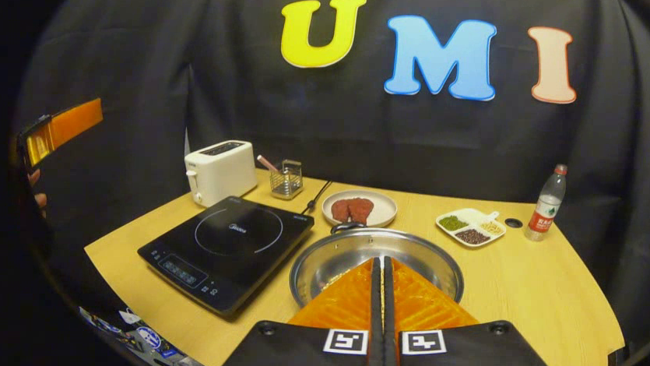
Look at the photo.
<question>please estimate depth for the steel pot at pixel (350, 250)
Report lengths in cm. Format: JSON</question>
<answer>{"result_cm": 46.4}</answer>
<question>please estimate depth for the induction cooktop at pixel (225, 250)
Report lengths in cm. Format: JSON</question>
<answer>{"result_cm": 43.9}</answer>
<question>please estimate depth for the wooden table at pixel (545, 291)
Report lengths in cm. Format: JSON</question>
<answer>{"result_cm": 30.1}</answer>
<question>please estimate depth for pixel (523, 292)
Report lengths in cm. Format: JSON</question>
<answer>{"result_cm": 32.3}</answer>
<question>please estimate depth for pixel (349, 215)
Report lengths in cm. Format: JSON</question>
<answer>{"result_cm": 65.2}</answer>
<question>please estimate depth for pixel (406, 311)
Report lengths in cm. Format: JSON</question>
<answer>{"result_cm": 9.3}</answer>
